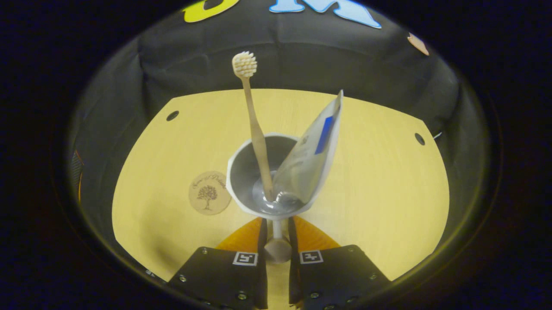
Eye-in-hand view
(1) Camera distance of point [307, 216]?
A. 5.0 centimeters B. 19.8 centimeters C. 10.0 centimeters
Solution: B
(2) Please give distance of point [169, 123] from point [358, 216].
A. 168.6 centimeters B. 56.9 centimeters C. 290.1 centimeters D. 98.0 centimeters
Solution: B
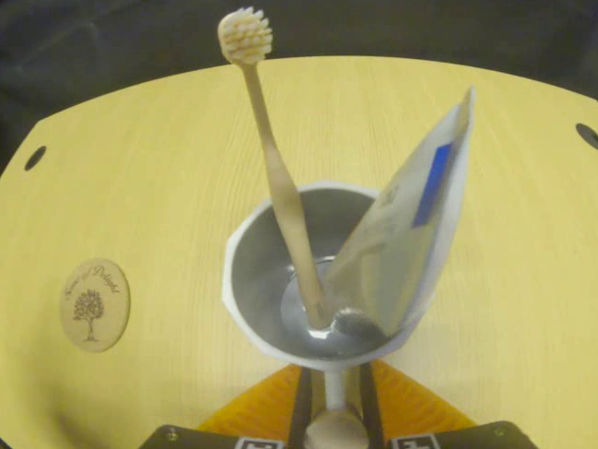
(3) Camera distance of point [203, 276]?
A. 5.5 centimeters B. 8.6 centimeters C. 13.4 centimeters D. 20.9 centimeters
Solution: D
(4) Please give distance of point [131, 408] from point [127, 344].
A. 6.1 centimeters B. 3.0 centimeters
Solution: A
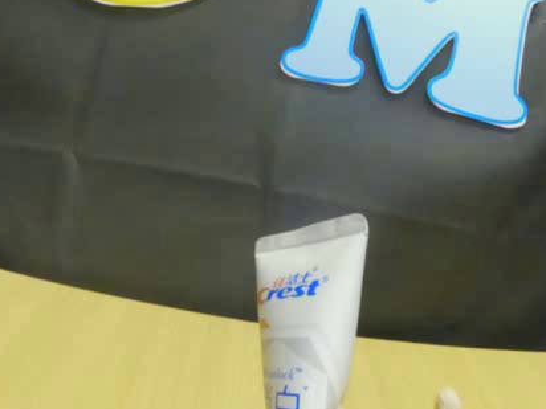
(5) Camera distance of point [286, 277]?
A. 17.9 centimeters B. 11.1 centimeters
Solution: B
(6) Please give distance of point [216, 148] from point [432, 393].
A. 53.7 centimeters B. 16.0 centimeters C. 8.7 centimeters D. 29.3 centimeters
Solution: A
